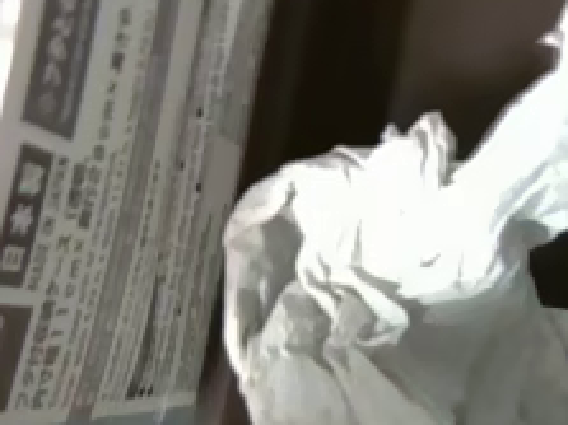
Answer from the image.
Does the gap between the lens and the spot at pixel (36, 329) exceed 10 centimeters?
no
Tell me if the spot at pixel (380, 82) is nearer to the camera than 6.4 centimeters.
no
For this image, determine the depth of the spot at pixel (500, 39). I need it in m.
0.121 meters
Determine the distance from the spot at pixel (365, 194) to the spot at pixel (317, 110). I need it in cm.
2.3 centimeters
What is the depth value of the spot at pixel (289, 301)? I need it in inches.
4.1 inches
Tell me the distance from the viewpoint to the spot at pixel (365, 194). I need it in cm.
10.5 centimeters
